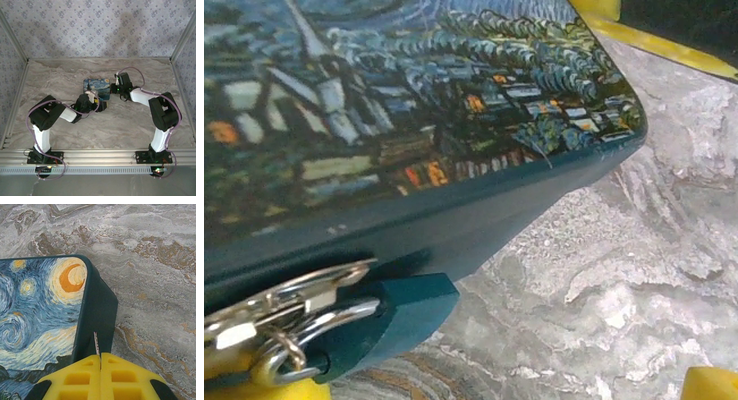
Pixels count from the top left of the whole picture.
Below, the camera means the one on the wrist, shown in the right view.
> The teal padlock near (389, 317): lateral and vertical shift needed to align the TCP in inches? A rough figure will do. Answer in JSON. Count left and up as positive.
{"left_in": 1, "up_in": 1}
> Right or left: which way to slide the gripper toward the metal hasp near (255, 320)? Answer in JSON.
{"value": "left"}
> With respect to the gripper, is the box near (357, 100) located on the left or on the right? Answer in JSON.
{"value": "left"}
